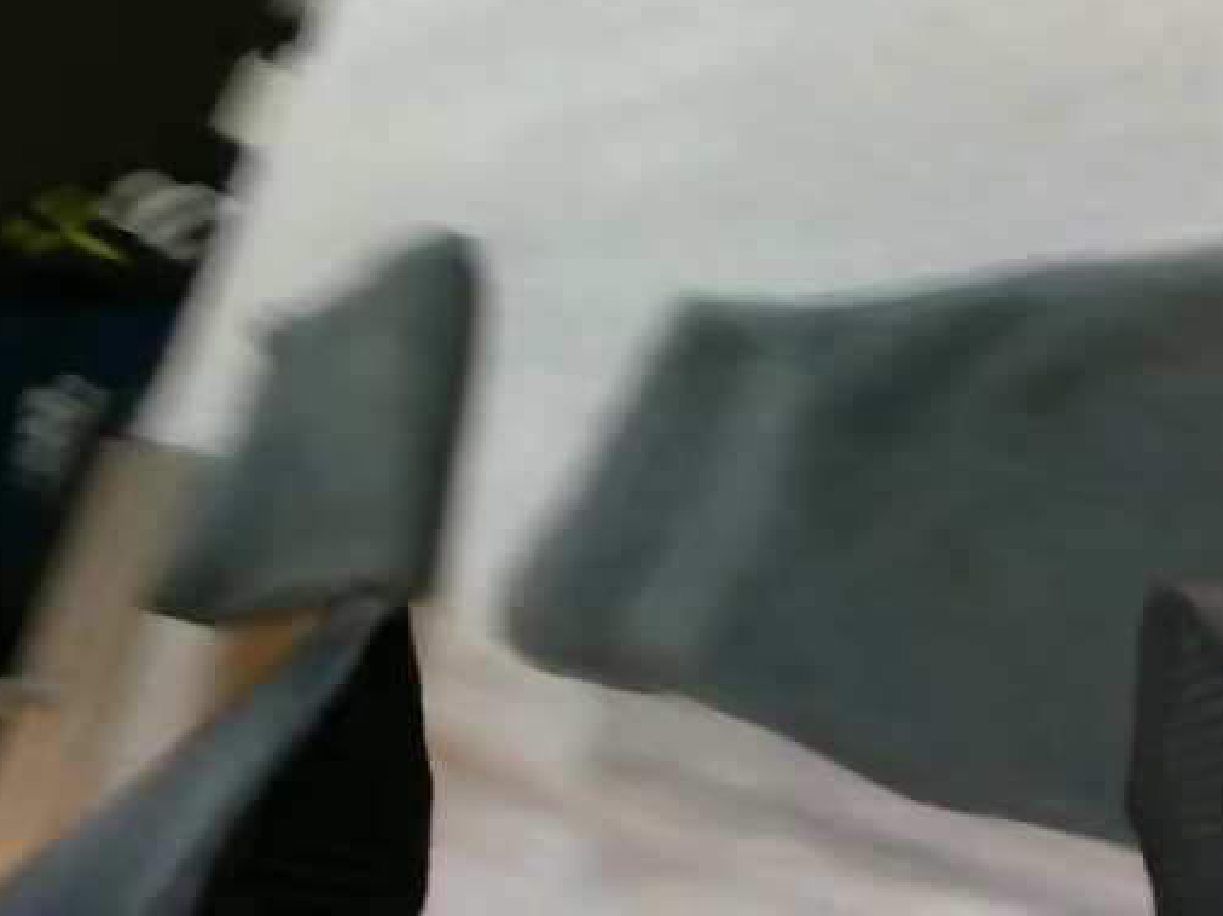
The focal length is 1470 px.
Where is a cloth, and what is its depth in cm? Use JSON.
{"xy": [876, 528], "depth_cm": 40.6}
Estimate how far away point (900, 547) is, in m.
0.398
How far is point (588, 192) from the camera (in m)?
0.576
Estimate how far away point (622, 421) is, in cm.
50.6
